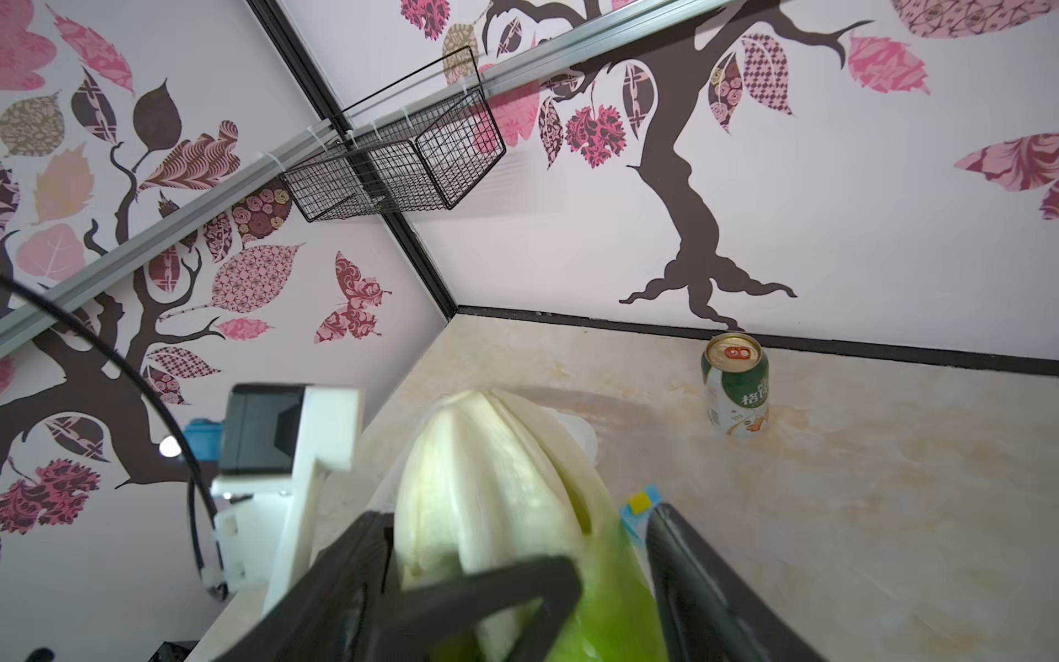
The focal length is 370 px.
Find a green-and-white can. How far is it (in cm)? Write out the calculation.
Location: (733, 357)
Endpoints: (734, 332), (734, 436)
Span in the image = 436 - 332 = 104 px
True span ≈ 11.8 cm
Depth = focal length * true span / span in the image = 370 * 11.8 / 104 = 42.0 cm
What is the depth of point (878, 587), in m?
0.321
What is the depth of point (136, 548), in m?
0.546
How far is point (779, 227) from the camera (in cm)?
47.0
